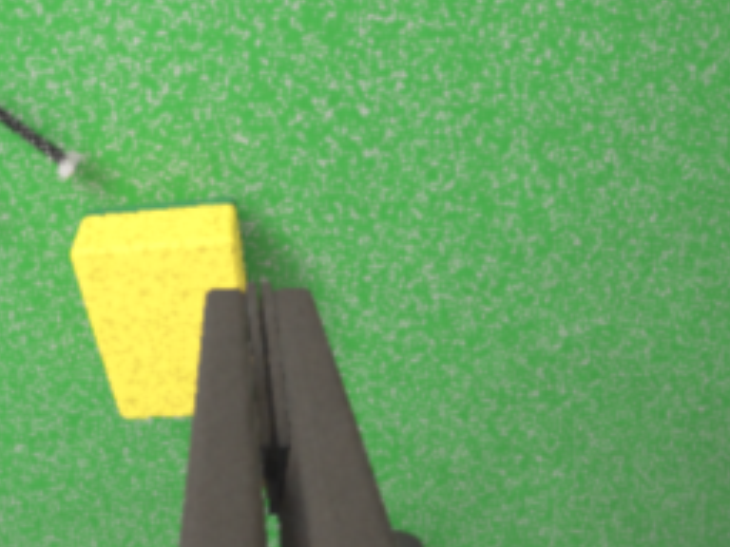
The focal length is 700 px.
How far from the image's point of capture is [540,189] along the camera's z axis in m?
0.342

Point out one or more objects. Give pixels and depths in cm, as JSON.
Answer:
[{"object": "bolt", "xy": [32, 138], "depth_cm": 27.5}, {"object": "sponge", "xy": [155, 292], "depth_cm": 30.1}]

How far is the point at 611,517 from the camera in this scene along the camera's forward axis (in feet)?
1.838

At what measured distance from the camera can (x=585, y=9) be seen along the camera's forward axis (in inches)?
11.37

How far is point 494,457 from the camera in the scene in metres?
0.472

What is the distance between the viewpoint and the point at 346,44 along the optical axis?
0.923ft
